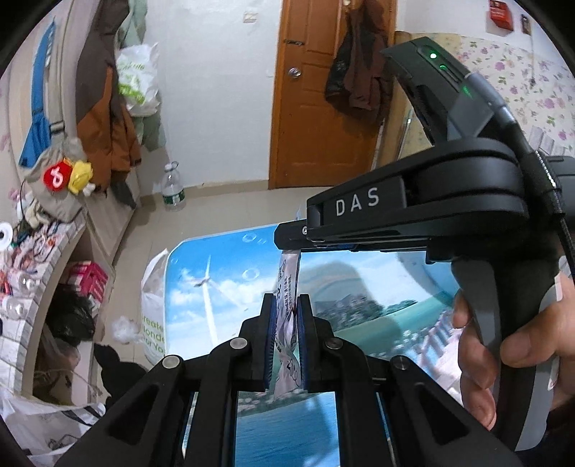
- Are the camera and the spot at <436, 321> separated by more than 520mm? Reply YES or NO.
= NO
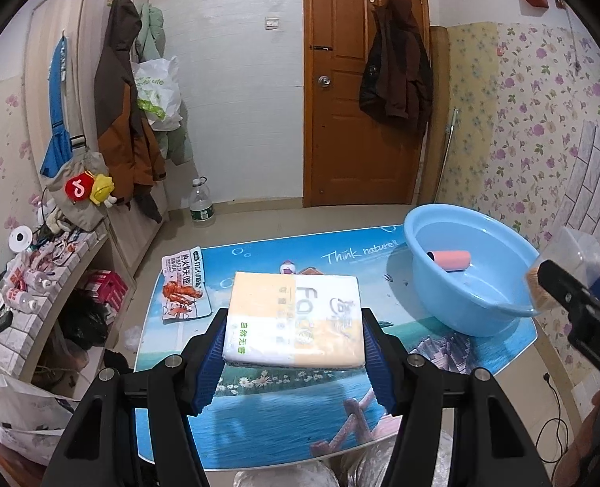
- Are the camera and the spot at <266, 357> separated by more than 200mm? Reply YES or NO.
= NO
